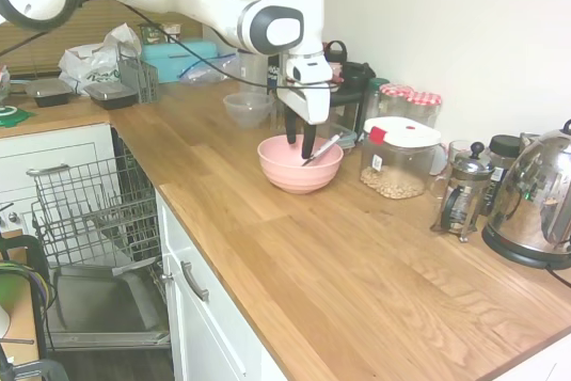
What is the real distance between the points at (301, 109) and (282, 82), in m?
0.123
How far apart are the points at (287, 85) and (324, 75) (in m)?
0.135
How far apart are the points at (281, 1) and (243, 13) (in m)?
0.069
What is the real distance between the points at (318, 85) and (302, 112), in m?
0.069
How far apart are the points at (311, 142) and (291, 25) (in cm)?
24.7
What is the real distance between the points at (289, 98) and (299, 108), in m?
0.056
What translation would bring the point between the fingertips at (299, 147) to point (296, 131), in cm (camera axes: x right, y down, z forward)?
-0.4, -4.0, 2.3
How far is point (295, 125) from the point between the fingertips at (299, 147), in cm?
5.6
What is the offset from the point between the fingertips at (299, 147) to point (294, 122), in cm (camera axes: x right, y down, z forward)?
-1.1, -6.0, 1.0
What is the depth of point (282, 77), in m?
0.919
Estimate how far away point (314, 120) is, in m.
0.801
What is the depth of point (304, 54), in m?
0.791
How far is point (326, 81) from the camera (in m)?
0.792
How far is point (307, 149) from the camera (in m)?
0.888
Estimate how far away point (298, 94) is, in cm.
84.4
